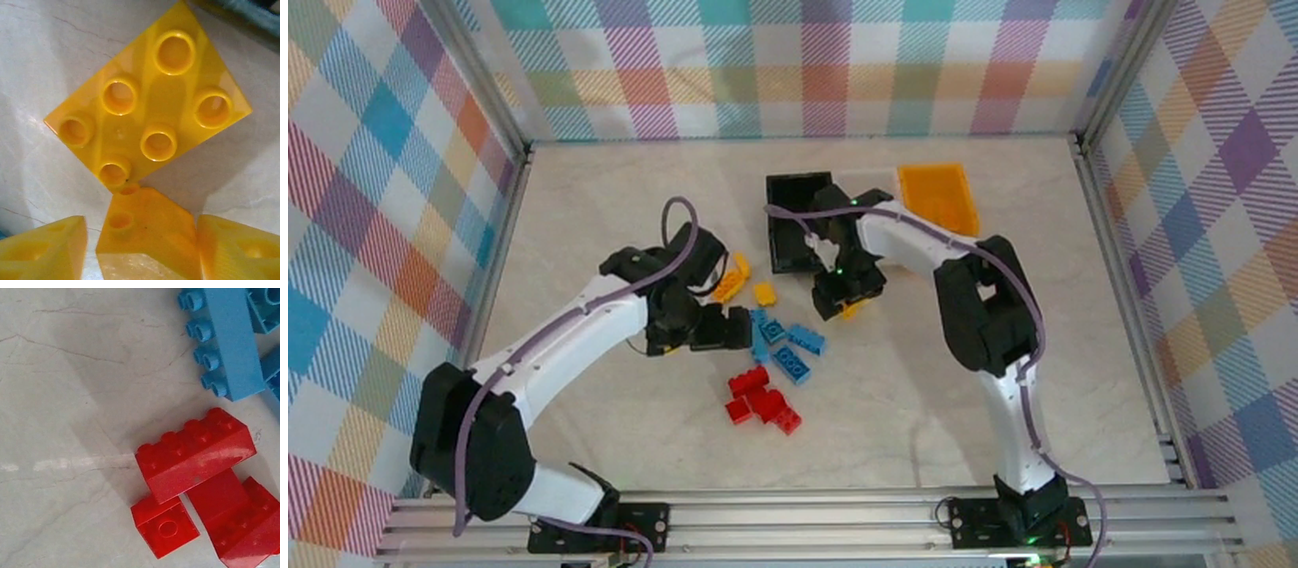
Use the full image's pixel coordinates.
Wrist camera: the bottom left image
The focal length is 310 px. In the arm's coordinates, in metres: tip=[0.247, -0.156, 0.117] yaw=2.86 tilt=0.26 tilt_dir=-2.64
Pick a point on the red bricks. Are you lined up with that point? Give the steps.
Red bricks: pixel (194, 455)
Where the gripper would land: (95, 422)
Error right in the image: about 0.050 m
Error up in the image: about -0.012 m
Image right, in the arm's axes = (cos(yaw), sin(yaw)) = (cos(2.86), sin(2.86)) = (-0.961, 0.278)
Image up, in the arm's axes = (-sin(yaw), cos(yaw)) = (-0.278, -0.961)
Move = error right * image right + error up * image up = 0.050 * (-0.961, 0.278) + (-0.012) * (-0.278, -0.961) = (-0.045, 0.025) m
Goal = tip + move = (0.247, -0.156) + (-0.045, 0.025) = (0.202, -0.131) m
Distance to move = sqrt((-0.045)^2 + 0.025^2) = 0.051 m
Lined up (within 0.02 m)? 0.051 >= 0.02, so no
